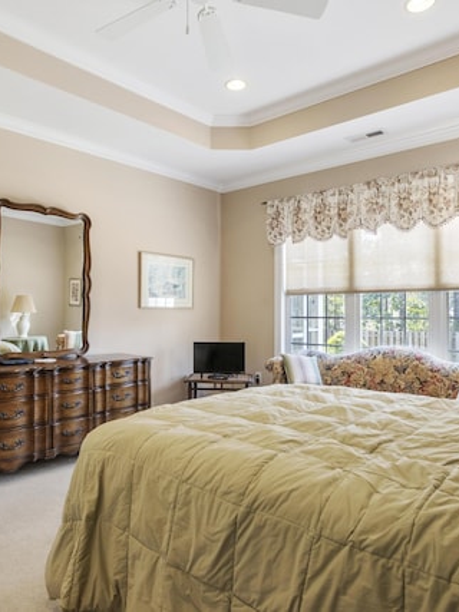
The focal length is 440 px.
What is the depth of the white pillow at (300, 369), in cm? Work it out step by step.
Edge pixels: (284, 370), (320, 370)
Real size ≈ 34.9 cm
Size in pixels = 320 − 284 = 36 px
Depth = focal length × real size ÷ size in pixels = 440 × 34.9 ÷ 36 = 426.6 cm
